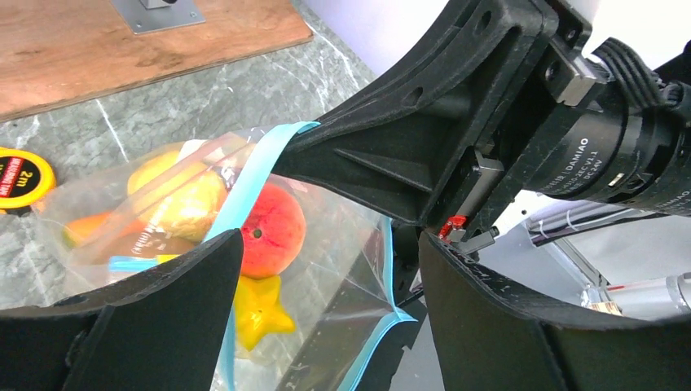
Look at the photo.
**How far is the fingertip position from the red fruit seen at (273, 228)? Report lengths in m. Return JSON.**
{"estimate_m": 0.134}

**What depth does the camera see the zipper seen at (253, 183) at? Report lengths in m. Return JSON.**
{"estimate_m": 0.153}

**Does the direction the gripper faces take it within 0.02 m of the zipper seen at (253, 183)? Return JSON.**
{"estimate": false}

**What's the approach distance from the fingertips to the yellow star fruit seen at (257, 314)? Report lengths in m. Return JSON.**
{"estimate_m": 0.015}

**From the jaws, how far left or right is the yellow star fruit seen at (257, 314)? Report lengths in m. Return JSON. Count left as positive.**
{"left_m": 0.058}

